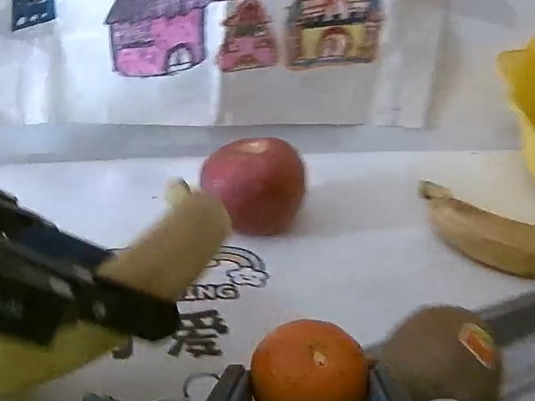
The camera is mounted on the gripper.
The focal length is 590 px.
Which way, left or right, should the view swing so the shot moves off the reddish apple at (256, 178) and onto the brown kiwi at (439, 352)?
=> right
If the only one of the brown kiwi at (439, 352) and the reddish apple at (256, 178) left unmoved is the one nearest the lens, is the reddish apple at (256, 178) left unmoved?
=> no
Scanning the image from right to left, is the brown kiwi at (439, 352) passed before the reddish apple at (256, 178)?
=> yes
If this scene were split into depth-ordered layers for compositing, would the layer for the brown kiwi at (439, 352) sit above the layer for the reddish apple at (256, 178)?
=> yes
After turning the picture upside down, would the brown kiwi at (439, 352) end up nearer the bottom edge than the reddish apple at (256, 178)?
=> no
